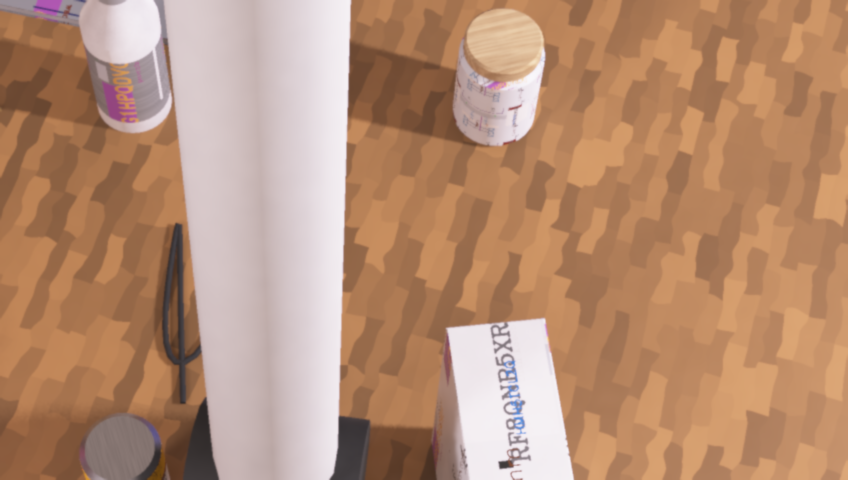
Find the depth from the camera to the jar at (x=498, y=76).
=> 1.31 metres
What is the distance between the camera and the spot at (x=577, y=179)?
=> 1.39 metres
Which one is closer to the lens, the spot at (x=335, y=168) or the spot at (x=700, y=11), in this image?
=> the spot at (x=335, y=168)
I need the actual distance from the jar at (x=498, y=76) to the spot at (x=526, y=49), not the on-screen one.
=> 0.03 metres
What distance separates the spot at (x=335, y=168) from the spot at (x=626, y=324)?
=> 0.60 metres
